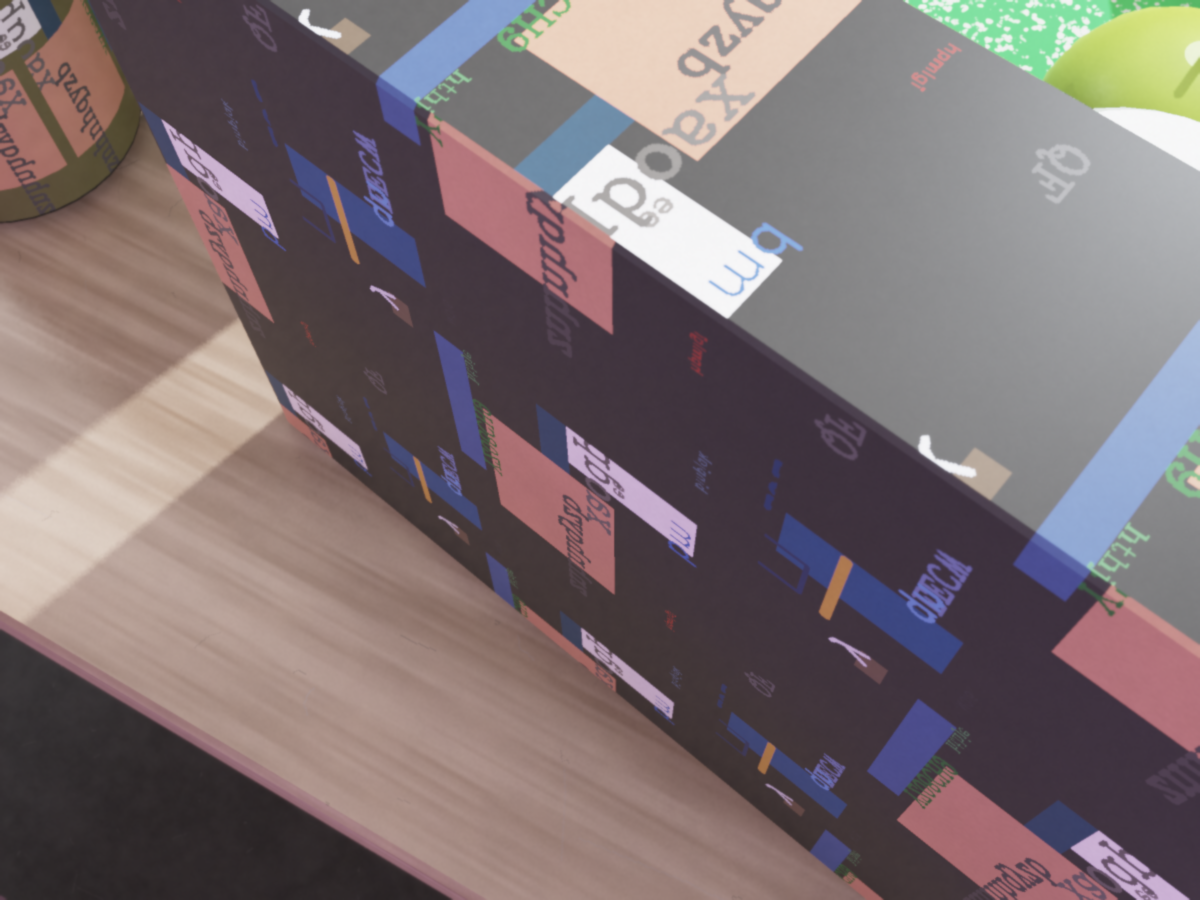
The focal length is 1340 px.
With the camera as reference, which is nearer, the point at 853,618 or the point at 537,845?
the point at 853,618

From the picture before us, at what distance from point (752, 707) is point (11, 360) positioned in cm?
23.9

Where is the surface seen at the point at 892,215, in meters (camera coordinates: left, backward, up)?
(-0.036, -0.163, 0.029)

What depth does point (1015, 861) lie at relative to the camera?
0.221 metres

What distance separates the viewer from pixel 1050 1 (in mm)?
430

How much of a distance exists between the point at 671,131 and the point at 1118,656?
0.082 meters

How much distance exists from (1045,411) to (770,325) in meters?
0.032

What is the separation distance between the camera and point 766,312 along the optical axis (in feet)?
0.515

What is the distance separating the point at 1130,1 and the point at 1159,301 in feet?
1.043

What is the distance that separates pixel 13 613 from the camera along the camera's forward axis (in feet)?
1.122

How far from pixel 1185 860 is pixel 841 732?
6.8 cm

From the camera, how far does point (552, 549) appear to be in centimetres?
27.6

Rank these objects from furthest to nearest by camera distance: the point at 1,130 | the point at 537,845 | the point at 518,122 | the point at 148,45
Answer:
the point at 1,130 > the point at 537,845 > the point at 148,45 > the point at 518,122

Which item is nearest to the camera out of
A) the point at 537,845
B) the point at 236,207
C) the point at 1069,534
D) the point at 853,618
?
the point at 1069,534

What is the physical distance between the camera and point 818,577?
0.192 m

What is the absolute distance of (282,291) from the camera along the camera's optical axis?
27.6 centimetres

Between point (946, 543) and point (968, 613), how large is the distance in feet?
0.046

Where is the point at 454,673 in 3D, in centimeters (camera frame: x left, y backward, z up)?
(3.6, -33.3, -5.6)

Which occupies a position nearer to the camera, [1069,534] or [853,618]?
[1069,534]

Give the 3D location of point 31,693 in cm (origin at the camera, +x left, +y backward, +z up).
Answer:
(49.7, -117.2, -21.3)

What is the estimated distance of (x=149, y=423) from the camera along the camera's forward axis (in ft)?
1.201

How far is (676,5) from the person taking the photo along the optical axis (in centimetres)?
17.9
